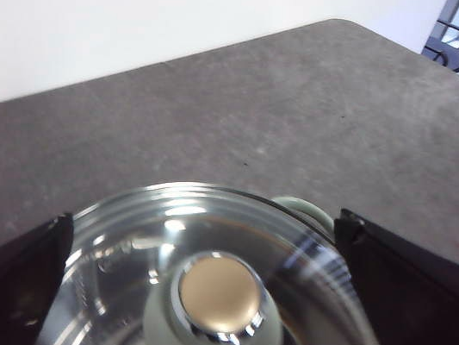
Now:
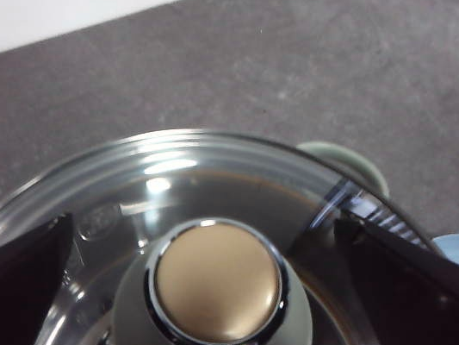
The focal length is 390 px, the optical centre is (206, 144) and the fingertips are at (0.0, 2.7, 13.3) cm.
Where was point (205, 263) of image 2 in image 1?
[213, 281]
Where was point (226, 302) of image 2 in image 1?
[225, 307]
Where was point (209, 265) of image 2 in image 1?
[215, 282]
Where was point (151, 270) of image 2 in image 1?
[175, 283]
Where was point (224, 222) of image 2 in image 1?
[225, 255]
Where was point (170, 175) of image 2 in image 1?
[175, 219]
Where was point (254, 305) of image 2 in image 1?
[244, 311]
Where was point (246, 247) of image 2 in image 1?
[240, 273]
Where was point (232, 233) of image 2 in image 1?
[231, 262]
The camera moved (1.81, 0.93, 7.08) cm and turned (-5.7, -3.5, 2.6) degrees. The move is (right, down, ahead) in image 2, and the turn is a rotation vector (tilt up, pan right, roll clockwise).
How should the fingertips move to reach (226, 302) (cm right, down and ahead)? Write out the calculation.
Same point in image 1: (225, 307)
Lens distortion: small
Without the rotation = (225, 307) rotated by (5.7, 3.5, -2.6) degrees = (254, 262)
Disparity in y = 262 - 302 = -40 px
Pixels from centre = 262 - 144 = 118 px
Depth = (focal length * move down - pixels from centre * move ahead) / disparity = (390 * 0.93 - 118 * 7.08) / (-40) = (362.7 - 835.44) / (-40) = -472.74 / (-40) = 11.8 cm
Right of the camera = (x - centre x) * depth / focal length = (226 - 206) * 11.8 / 390 = 0.6 cm
Down from the camera = (y - centre y) * depth / focal length = (302 - 144) * 11.8 / 390 = 4.8 cm
From the fingertips = (right, down, depth) - fingertips = (0.6, 4.8, 11.8) - (0.0, 2.7, 13.3) = (0.6, 2.1, -1.5) cm
Would the fingertips close on that exact spot? maybe
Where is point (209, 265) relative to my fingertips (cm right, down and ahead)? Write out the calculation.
Same point in image 1: (215, 282)
Lens distortion: small
Without the rotation = (215, 282) rotated by (5.7, 3.5, -2.6) degrees = (244, 239)
Disparity in x = 244 - 209 = 35 px
Pixels from centre = 244 - 206 = 38 px
Depth = (focal length * move right - pixels from centre * move ahead) / disparity = (390 * 1.81 - 38 * 7.08) / 35 = (705.9 - 269.04) / 35 = 436.86 / 35 = 12.5 cm
Right of the camera = (x - centre x) * depth / focal length = (209 - 206) * 12.5 / 390 = 0.1 cm
Down from the camera = (y - centre y) * depth / focal length = (265 - 144) * 12.5 / 390 = 3.9 cm
From the fingertips = (right, down, depth) - fingertips = (0.1, 3.9, 12.5) - (0.0, 2.7, 13.3) = (0.1, 1.2, -0.8) cm
Would the fingertips close on that exact spot? yes
